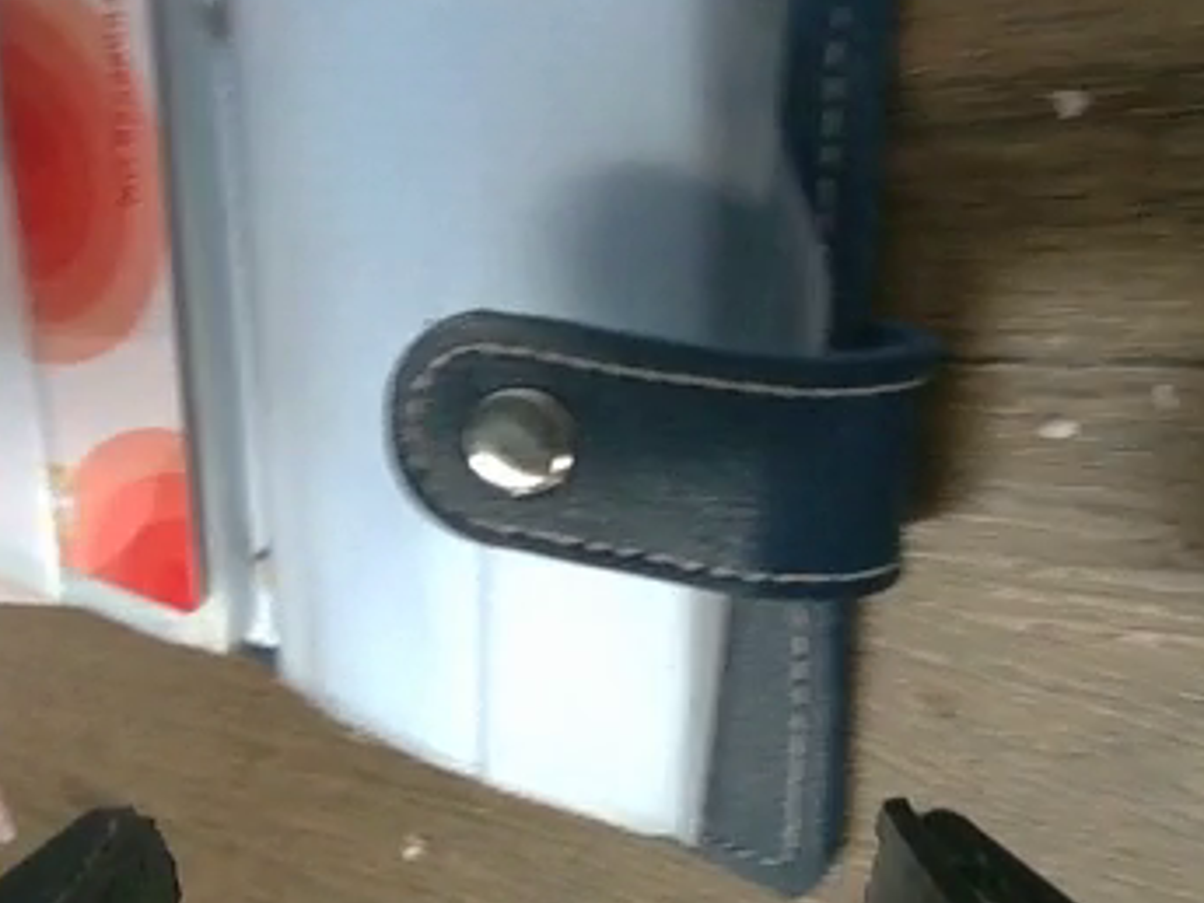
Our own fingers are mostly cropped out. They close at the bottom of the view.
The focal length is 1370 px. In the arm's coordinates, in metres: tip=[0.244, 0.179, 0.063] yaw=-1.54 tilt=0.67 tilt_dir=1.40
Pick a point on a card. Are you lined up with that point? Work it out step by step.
Card: pixel (68, 5)
Going straight down, the gripper lands at: (831, 637)
Offset right in the image: about -0.094 m
Offset up in the image: about 0.057 m
Image right, in the arm's axes = (cos(yaw), sin(yaw)) = (cos(-1.54), sin(-1.54)) = (0.031, -1.000)
Image up, in the arm's axes = (-sin(yaw), cos(yaw)) = (1.000, 0.031)
Move = offset right * image right + offset up * image up = -0.094 * (0.031, -1.000) + 0.057 * (1.000, 0.031) = (0.054, 0.096) m
Target = tip + move = (0.244, 0.179) + (0.054, 0.096) = (0.298, 0.275) m
Distance to move = sqrt(0.054^2 + 0.096^2) = 0.110 m
Lined up (within 0.02 m)? 0.110 >= 0.02, so no
